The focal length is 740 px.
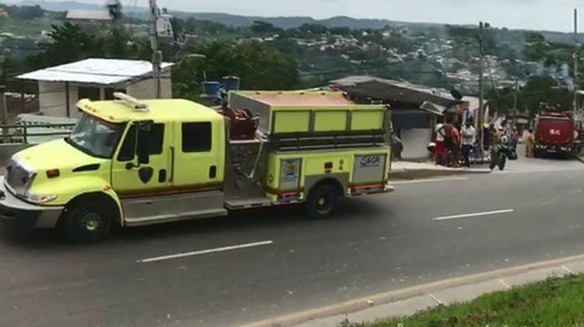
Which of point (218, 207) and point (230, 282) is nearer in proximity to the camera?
point (230, 282)

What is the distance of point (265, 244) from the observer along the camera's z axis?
37.0ft

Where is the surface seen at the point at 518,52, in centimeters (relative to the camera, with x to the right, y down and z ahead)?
(1922, -940, 6228)

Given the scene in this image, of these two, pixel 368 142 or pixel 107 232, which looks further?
pixel 368 142

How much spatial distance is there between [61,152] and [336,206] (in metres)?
5.09

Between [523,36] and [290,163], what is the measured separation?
5815 cm

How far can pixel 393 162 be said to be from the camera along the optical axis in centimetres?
2102

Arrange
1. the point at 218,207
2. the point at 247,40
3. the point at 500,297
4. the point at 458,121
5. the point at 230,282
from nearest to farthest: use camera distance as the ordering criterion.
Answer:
the point at 500,297, the point at 230,282, the point at 218,207, the point at 458,121, the point at 247,40

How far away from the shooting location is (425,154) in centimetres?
3170

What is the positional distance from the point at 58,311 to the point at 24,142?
11.2m

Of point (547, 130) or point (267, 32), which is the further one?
point (267, 32)

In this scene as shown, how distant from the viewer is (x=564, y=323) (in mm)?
6734

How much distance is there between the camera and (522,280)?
9.43m

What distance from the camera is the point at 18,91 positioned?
144 ft

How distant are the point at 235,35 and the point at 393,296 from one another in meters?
47.1

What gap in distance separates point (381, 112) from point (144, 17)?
14156 millimetres

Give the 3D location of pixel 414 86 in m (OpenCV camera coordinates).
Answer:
(6.61, -4.14, 39.66)

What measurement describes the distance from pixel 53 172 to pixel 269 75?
128 ft

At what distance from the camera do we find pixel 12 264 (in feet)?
31.4

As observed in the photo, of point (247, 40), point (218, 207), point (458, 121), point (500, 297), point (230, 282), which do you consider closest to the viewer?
point (500, 297)

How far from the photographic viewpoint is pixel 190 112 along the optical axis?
1164cm

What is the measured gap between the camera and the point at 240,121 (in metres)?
12.2

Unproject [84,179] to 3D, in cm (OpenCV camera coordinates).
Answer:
(-296, 23, 1048)
